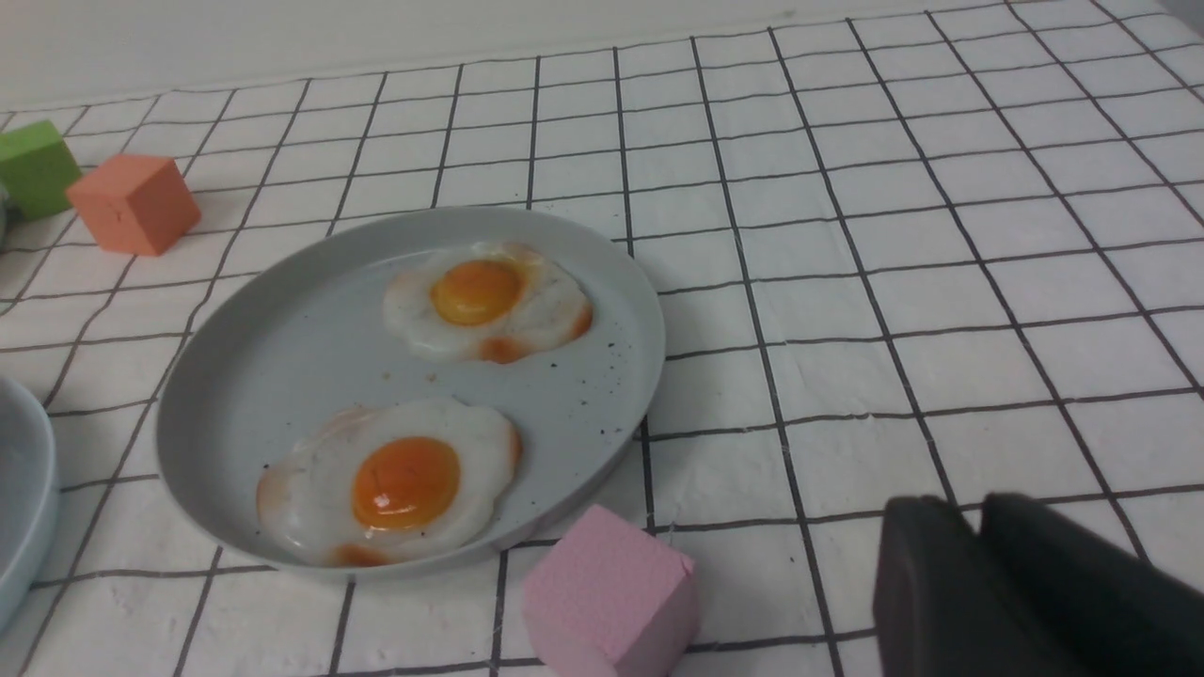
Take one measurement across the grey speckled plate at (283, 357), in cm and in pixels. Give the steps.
True span ≈ 18.4 cm
Edges: (155, 446), (666, 343)
Apparent span = √((666 - 155)² + (446 - 343)²) = 521 px
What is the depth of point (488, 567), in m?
0.269
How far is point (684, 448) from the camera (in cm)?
29.5
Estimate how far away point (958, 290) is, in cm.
33.9
